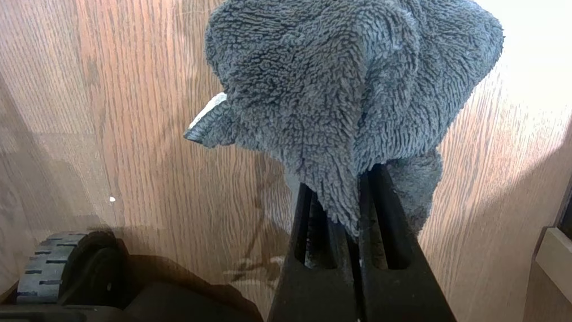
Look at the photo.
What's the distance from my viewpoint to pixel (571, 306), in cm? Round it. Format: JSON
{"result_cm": 49}
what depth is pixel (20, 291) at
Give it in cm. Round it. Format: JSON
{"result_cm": 43}
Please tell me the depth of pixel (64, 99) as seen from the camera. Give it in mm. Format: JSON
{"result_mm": 468}
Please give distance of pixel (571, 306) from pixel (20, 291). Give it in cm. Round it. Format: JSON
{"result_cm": 72}
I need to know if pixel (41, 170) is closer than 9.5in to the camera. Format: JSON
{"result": false}
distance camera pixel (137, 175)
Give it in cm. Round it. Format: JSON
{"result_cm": 50}
